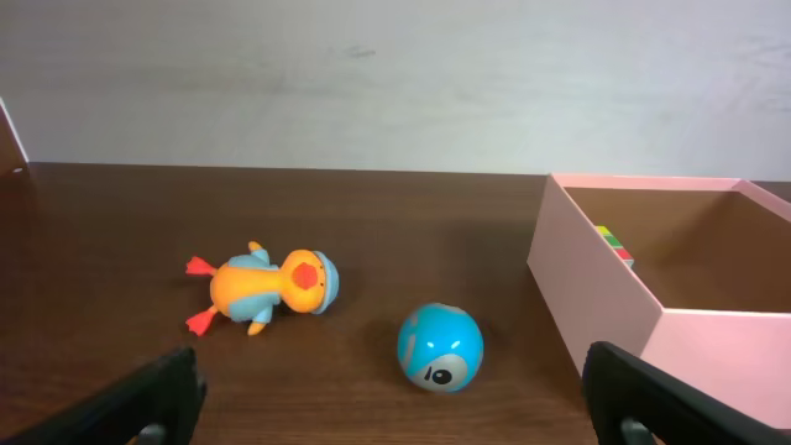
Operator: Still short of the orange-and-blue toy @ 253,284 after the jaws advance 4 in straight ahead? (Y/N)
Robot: Y
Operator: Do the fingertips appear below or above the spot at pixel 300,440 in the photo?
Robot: above
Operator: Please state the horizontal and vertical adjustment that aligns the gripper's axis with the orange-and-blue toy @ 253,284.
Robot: left 4.4 in and down 4.3 in
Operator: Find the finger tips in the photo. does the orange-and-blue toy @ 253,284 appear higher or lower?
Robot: higher
